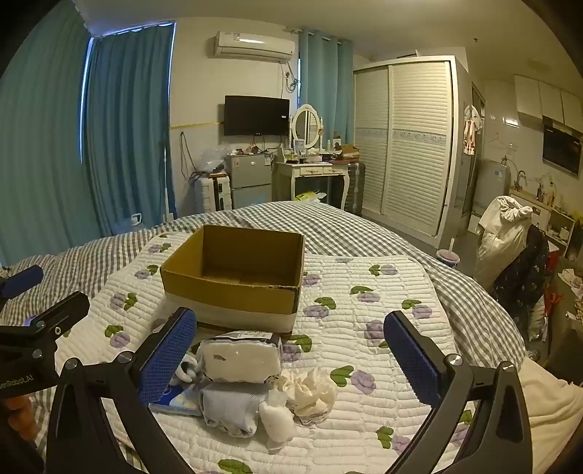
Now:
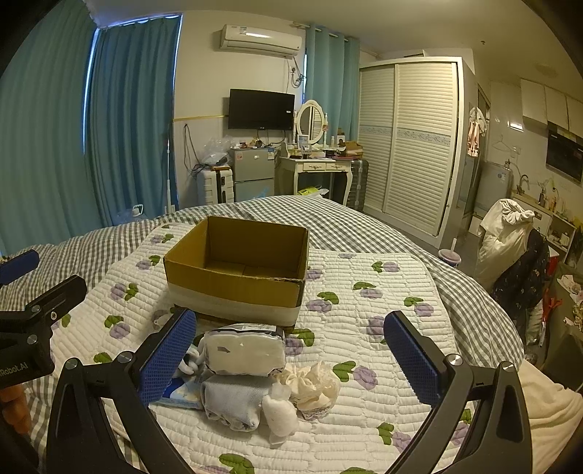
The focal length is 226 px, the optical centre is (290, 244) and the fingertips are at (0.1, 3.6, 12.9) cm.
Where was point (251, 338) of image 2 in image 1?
[247, 346]
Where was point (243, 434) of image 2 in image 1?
[241, 440]
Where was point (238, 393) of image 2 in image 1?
[235, 400]
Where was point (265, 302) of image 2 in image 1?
[261, 309]
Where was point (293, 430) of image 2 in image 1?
[290, 435]
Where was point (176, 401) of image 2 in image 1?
[176, 408]
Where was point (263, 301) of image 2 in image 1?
[260, 308]
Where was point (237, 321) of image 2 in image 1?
[234, 329]
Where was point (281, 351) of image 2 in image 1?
[276, 359]
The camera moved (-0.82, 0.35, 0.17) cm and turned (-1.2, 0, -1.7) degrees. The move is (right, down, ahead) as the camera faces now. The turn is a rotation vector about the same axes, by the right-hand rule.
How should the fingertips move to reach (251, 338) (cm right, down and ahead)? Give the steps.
In image 1: (247, 346)
Lens distortion: small
With the camera's turn undone = (247, 346) rotated by (1.2, 0, 1.7) degrees = (244, 339)
Shift in x = 244 − 251 = -7 px, too small to triangulate
Depth ≈ 21.0 cm
Right of the camera ≈ -3.9 cm
Down from the camera ≈ 9.4 cm
Offset = (right, down, depth) − fingertips = (-3.9, 9.4, 21.0) − (0.1, 3.6, 12.9) = (-4.0, 5.8, 8.1) cm
Between the fingers? no
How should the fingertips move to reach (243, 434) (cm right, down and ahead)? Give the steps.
In image 1: (241, 440)
Lens distortion: too large to triangulate
Depth ≈ 17.5 cm
Right of the camera ≈ -5.2 cm
Down from the camera ≈ 20.6 cm
Offset = (right, down, depth) − fingertips = (-5.2, 20.6, 17.5) − (0.1, 3.6, 12.9) = (-5.3, 17.0, 4.6) cm
Between the fingers? no
